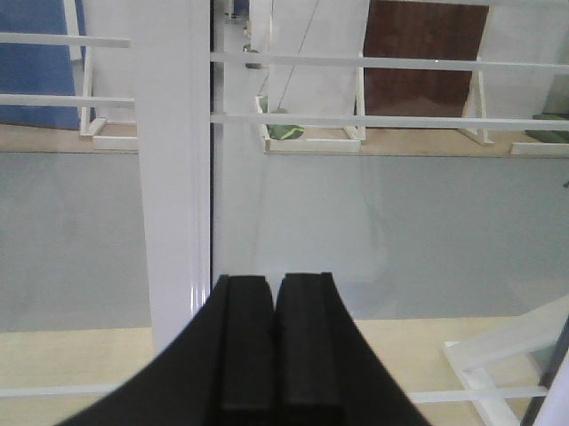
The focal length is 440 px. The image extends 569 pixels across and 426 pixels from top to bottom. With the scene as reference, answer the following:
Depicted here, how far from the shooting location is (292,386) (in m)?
0.074

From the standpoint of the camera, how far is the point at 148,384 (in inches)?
2.80

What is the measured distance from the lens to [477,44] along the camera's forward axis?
19.27 inches

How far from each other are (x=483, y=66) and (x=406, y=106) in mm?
93

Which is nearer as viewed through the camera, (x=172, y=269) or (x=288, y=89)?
(x=288, y=89)

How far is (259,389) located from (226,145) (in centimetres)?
45.1

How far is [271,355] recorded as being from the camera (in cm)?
8.3

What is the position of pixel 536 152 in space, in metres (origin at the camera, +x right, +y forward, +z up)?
(0.329, 0.557, 0.055)

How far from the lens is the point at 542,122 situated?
21.04 inches

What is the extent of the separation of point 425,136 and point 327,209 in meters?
0.151

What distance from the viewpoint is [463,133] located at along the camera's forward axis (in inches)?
21.04

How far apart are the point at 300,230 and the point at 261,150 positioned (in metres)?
0.129

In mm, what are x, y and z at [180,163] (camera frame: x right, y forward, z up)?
(-107, 504, 37)

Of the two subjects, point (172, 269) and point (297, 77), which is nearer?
point (297, 77)

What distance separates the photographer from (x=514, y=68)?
1.650ft

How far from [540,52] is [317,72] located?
0.255 metres

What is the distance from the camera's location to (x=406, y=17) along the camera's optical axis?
1.537 feet

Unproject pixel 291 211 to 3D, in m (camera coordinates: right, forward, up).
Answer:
(0.022, 0.574, -0.021)

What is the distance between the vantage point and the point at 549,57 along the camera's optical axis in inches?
19.84

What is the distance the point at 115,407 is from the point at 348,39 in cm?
46.9
